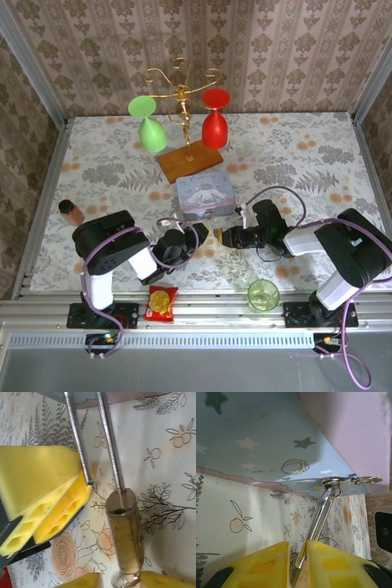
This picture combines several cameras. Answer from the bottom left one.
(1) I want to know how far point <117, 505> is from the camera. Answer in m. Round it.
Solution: 0.09 m
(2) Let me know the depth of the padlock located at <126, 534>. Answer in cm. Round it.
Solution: 8 cm
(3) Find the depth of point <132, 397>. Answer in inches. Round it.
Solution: 5 in
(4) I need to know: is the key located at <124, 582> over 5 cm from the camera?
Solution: Yep
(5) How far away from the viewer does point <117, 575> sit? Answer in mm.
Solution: 115 mm
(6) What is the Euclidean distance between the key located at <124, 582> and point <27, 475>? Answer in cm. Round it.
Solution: 7 cm
